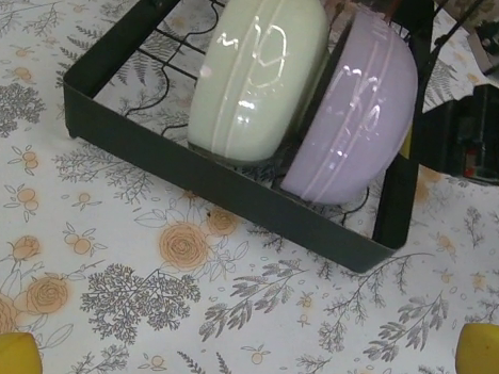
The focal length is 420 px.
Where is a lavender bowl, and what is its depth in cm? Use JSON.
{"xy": [355, 136], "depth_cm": 26.4}
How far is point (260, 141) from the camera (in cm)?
28.4
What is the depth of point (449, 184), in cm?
46.6
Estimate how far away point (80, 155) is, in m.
0.354
